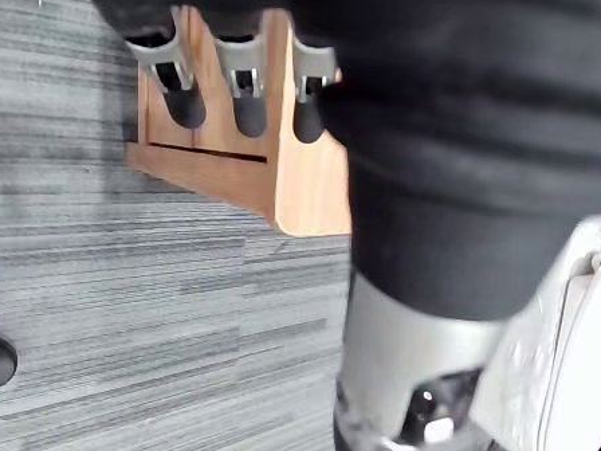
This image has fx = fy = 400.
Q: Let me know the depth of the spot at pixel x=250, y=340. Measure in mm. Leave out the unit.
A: 757
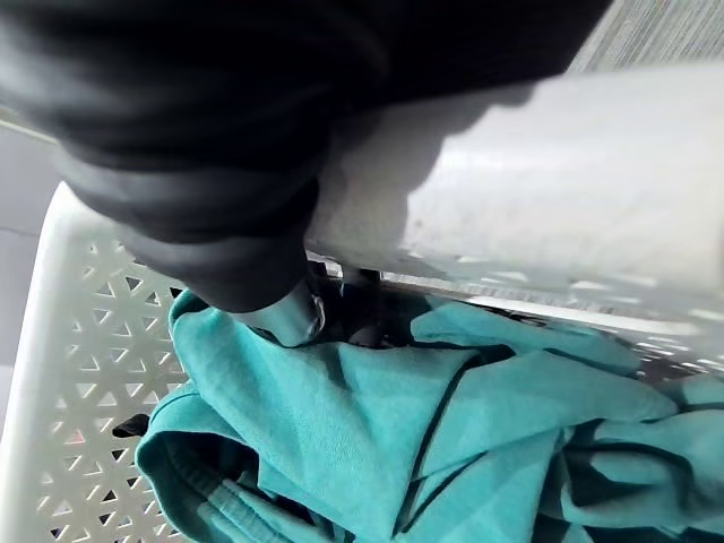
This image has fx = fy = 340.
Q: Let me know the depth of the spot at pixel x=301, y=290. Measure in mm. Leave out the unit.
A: 83
